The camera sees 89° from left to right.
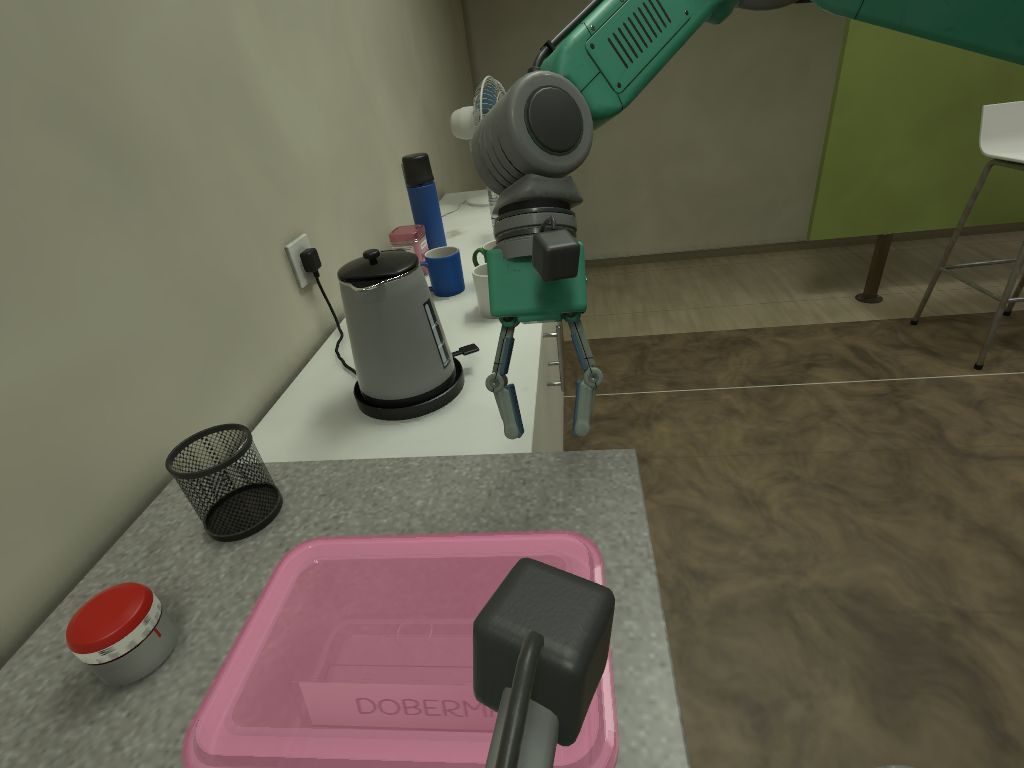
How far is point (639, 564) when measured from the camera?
46.8 centimetres

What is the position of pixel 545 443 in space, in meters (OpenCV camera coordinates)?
(0.070, 0.124, 1.081)

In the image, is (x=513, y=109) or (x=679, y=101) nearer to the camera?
(x=513, y=109)

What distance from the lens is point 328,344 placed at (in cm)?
105.6

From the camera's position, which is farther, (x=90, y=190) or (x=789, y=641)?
(x=789, y=641)

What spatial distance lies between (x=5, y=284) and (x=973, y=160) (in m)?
3.180

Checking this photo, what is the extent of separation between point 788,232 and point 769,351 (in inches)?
53.13

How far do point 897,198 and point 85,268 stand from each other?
2.954m

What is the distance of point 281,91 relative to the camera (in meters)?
0.983

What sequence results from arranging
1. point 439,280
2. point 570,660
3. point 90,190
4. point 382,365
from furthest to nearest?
1. point 439,280
2. point 382,365
3. point 90,190
4. point 570,660

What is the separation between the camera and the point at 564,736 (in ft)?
0.330

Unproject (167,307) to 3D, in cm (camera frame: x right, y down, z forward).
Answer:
(-45.4, -10.1, 68.3)

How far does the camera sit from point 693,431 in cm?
194.7

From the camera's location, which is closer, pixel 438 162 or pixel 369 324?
pixel 369 324

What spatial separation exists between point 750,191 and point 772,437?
6.378ft

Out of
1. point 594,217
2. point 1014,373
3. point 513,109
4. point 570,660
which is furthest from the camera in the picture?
point 594,217

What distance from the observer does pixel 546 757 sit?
95 millimetres

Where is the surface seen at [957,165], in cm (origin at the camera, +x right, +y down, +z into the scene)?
(195.5, -95.9, 227.6)

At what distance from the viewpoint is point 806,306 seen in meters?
2.664

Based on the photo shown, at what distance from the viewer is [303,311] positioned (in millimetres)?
1017

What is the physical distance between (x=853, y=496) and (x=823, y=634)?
0.522 m

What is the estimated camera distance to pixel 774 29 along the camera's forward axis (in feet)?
8.908

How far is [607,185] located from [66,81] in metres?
2.991
